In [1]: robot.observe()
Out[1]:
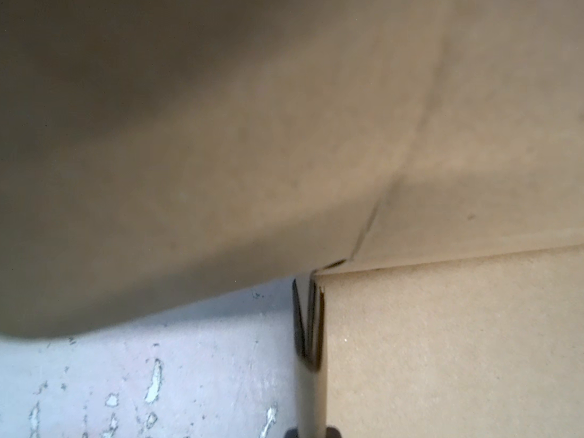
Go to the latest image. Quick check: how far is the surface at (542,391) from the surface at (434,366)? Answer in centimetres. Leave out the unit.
4.8

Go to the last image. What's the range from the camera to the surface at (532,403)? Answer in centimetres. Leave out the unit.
13.7

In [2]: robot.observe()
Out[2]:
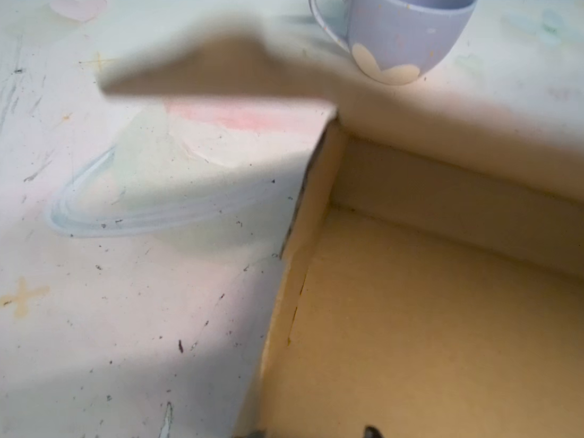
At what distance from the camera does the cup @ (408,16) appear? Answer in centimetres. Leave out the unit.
29.3

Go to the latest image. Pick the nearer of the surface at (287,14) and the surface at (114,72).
surface at (114,72)

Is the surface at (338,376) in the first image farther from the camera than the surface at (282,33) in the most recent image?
no

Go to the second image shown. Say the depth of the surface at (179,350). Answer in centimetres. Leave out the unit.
19.4

